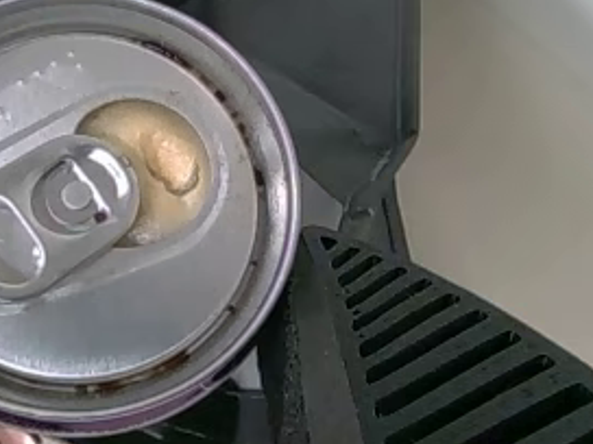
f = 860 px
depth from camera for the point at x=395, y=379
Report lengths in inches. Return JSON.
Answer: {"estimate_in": 3.5}
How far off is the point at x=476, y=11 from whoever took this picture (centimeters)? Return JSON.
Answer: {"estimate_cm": 56.3}
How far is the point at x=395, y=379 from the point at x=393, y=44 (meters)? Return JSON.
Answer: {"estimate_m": 0.226}
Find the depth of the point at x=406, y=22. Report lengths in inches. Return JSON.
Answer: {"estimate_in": 12.3}
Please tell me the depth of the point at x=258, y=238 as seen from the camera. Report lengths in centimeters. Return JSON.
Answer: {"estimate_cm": 10.5}
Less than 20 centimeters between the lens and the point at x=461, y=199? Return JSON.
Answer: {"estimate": false}
